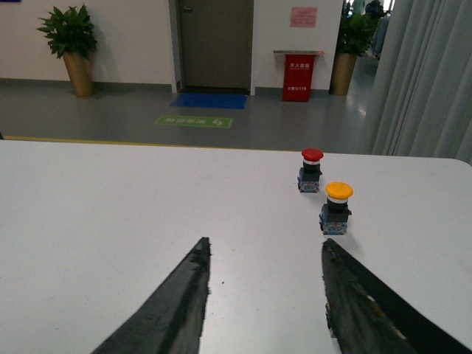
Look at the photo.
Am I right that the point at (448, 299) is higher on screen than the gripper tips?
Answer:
no
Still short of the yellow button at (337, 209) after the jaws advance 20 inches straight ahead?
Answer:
no
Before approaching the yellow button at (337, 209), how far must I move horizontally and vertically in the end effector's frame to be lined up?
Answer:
right 5.2 inches, then down 6.7 inches
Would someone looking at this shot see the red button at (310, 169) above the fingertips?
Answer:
yes
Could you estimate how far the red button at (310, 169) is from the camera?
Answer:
approximately 20.2 inches
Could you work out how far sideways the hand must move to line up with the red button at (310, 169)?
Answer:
right 4.7 inches
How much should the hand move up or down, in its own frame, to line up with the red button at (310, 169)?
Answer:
down 6.7 inches
